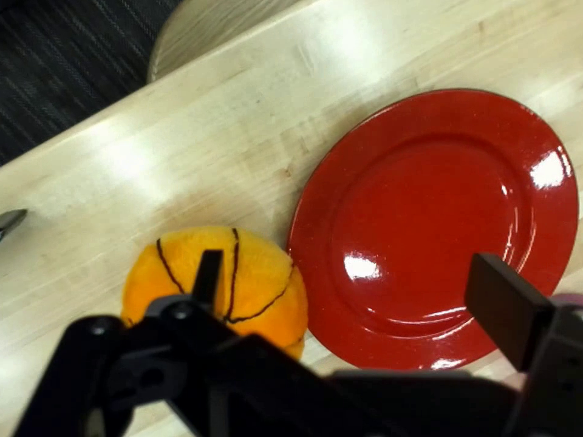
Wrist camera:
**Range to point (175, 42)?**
~63.1 centimetres

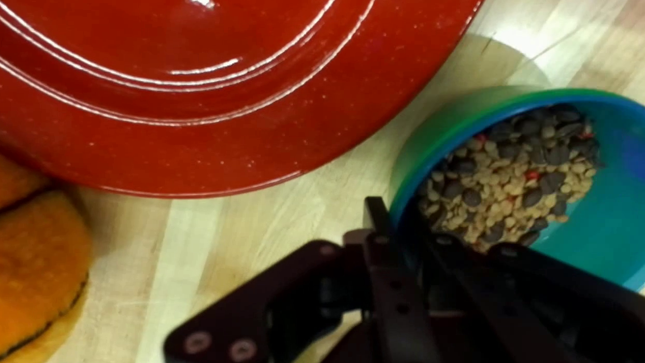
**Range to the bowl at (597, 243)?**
~18.9 centimetres

